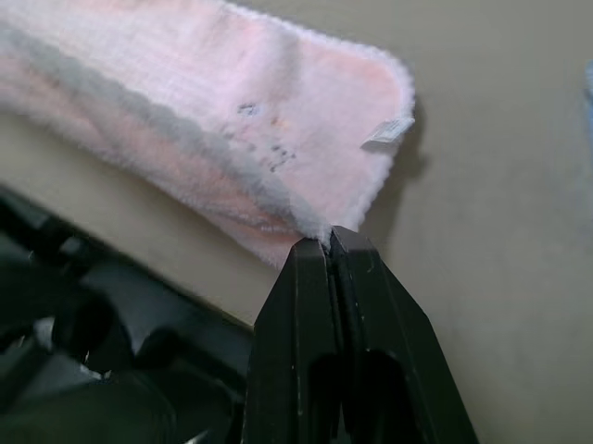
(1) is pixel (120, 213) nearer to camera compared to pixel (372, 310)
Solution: no
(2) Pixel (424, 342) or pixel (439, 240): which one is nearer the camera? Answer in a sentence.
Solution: Pixel (424, 342) is closer to the camera.
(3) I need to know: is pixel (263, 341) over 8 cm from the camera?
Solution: no
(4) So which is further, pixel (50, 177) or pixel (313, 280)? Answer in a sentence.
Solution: Pixel (50, 177) is further away.
